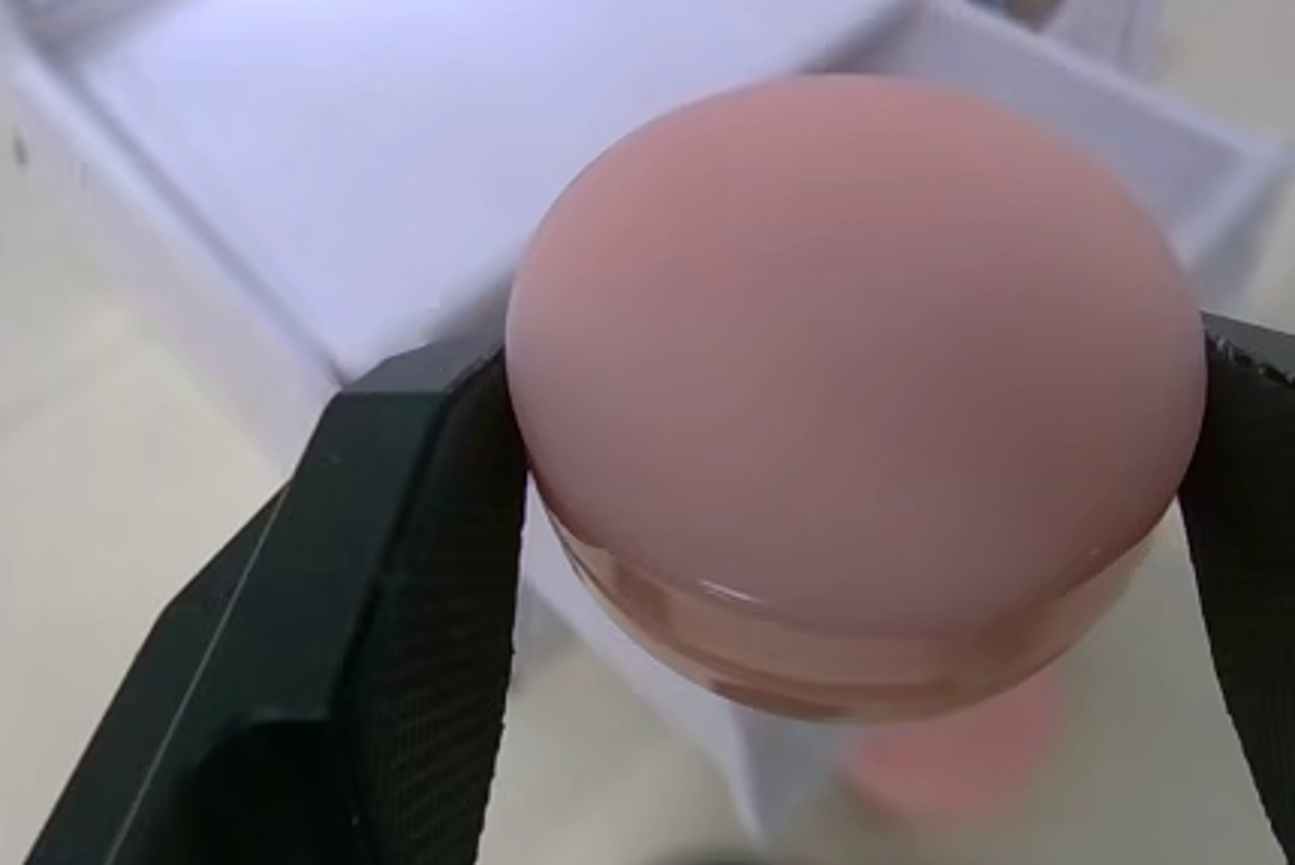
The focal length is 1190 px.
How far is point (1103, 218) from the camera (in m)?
0.094
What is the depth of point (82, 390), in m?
0.348
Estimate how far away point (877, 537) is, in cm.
7.6
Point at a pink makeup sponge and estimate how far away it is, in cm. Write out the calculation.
Location: (859, 348)
Edge pixels: (546, 221), (1130, 552)
Size in pixels = sqrt((1130 - 546)**2 + (552 - 221)**2) = 671 px
Real size ~ 5.2 cm
Distance = focal length * real size / size in pixels = 1190 * 5.2 / 671 = 9.2 cm
